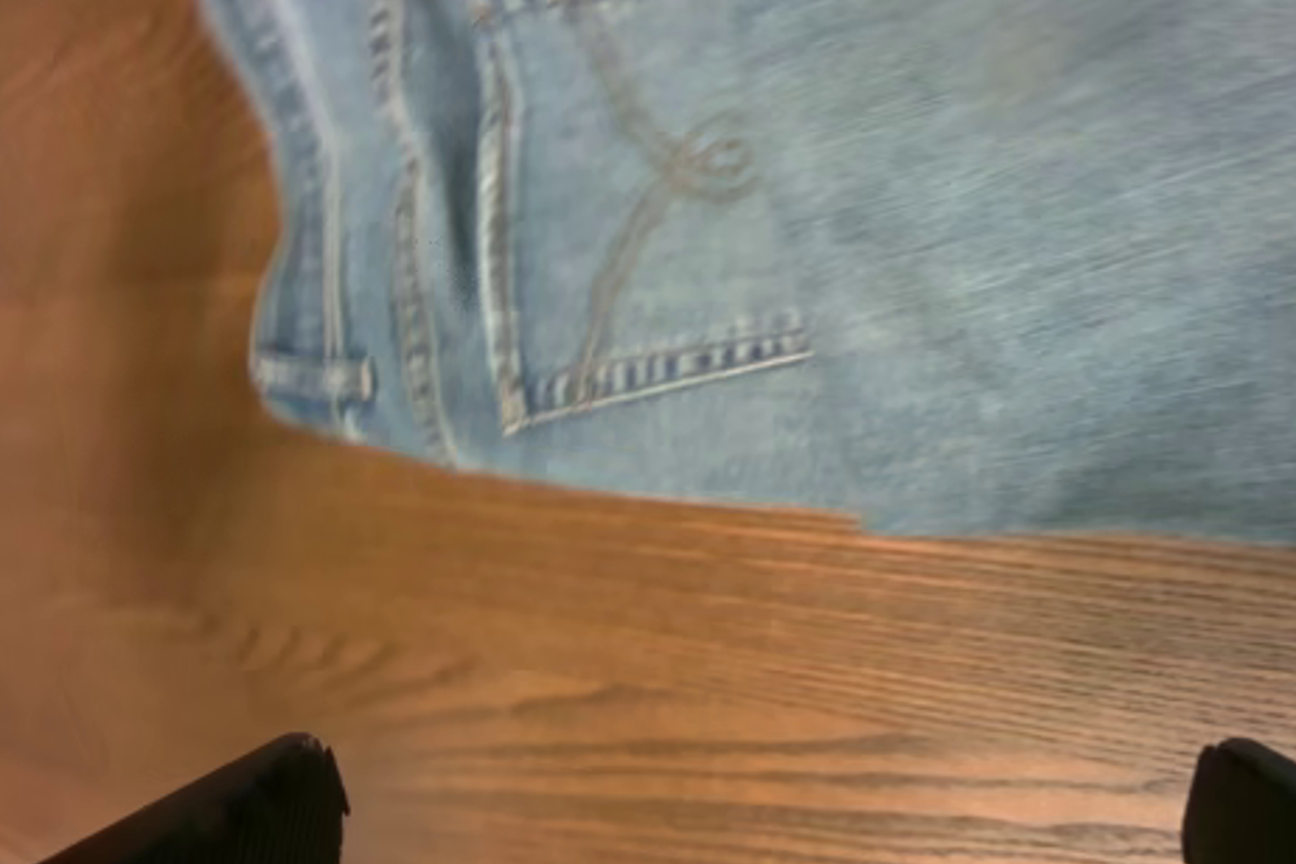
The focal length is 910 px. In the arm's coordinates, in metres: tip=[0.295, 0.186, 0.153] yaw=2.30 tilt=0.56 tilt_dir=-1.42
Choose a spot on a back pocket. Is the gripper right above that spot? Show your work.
Back pocket: at (638, 298)
Where the gripper would land: (1058, 515)
Gap right in the picture ≈ -0.136 m
Gap up in the picture ≈ 0.057 m
Picture right, in the arm's axes = (cos(yaw), sin(yaw)) = (cos(2.30), sin(2.30)) = (-0.666, 0.746)
Picture up, in the arm's axes = (-sin(yaw), cos(yaw)) = (-0.746, -0.666)
Move = gap right × picture right + gap up × picture up = -0.136 × (-0.666, 0.746) + 0.057 × (-0.746, -0.666) = (0.048, -0.139) m
New position = tip + move = (0.295, 0.186) + (0.048, -0.139) = (0.343, 0.047) m
Distance to move = √(0.048² + (-0.139)²) = 0.147 m
Lined up (within 0.02 m)? 0.147 ≥ 0.02, so no
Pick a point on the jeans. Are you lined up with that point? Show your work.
Jeans: at (935, 242)
Where the gripper would land: (1058, 515)
Gap right in the picture ≈ -0.036 m
Gap up in the picture ≈ 0.071 m
Picture right, in the arm's axes = (cos(yaw), sin(yaw)) = (cos(2.30), sin(2.30)) = (-0.666, 0.746)
Picture up, in the arm's axes = (-sin(yaw), cos(yaw)) = (-0.746, -0.666)
Move = gap right × picture right + gap up × picture up = -0.036 × (-0.666, 0.746) + 0.071 × (-0.746, -0.666) = (-0.029, -0.074) m
New position = tip + move = (0.295, 0.186) + (-0.029, -0.074) = (0.266, 0.112) m
Distance to move = √((-0.029)² + (-0.074)²) = 0.079 m
Lined up (within 0.02 m)? 0.079 ≥ 0.02, so no
